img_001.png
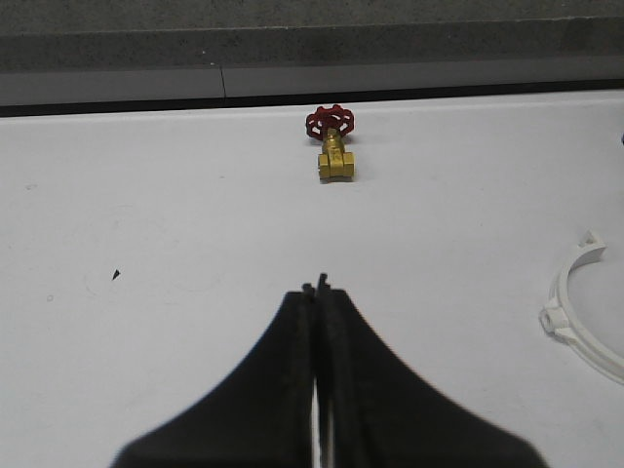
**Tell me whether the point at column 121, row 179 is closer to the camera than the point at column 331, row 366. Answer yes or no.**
no

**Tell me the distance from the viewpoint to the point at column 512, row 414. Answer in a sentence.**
Its depth is about 324 millimetres.

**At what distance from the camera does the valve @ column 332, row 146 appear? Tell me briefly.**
Roughly 474 millimetres from the viewpoint.

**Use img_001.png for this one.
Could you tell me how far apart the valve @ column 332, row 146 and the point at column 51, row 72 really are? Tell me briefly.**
About 310 millimetres apart.

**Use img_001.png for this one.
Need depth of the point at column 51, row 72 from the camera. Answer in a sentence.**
I'd estimate 509 millimetres.

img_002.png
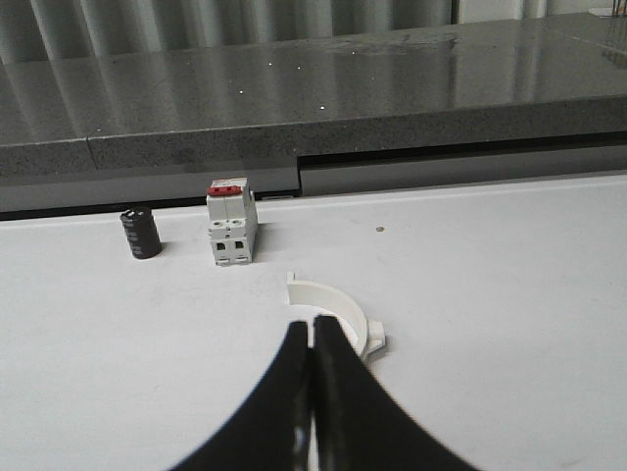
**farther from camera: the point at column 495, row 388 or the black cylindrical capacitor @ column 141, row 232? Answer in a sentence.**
The black cylindrical capacitor @ column 141, row 232, it's more distant.

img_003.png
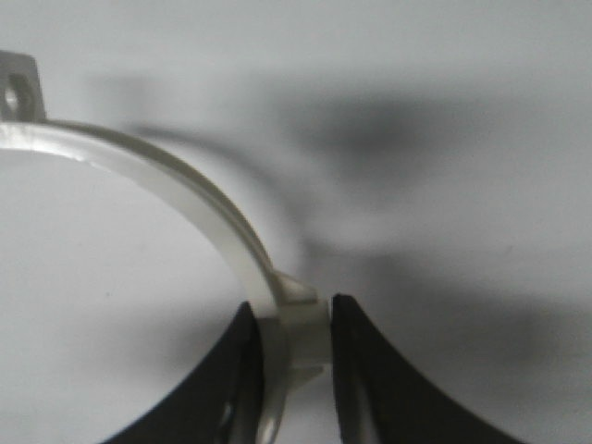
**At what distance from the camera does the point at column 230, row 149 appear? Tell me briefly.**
About 154 millimetres.

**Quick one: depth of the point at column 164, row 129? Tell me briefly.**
Roughly 152 millimetres.

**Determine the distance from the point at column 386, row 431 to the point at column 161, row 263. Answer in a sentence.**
I'd say 113 millimetres.

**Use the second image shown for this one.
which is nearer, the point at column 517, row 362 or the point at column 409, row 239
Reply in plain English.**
The point at column 517, row 362, by the look of it.

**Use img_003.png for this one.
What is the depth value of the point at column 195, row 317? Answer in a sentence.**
It's 161 millimetres away.

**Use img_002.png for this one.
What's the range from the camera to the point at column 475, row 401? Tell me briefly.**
Estimated at 308 millimetres.

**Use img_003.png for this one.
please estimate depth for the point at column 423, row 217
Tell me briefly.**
159 millimetres from the camera.

